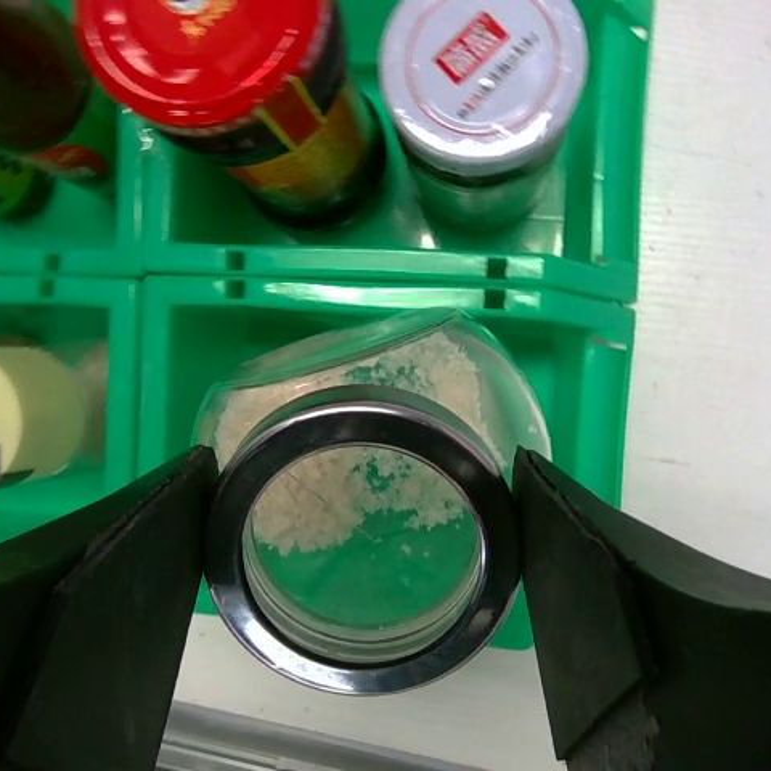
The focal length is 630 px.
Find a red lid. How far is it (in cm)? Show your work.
Pixel: (190, 63)
Opposite edges: (89, 63), (299, 63)
Size in the image = 299 − 89 = 210 px
Real size ≈ 5.4 cm
Depth = focal length × real size / size in the image = 630 × 5.4 / 210 = 16.2 cm
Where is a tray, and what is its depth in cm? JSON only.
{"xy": [204, 325], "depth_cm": 24.0}
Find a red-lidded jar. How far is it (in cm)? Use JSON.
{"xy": [243, 81], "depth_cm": 15.3}
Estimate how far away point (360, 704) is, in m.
0.30
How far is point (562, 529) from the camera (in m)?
0.11
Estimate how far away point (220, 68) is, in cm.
15.3
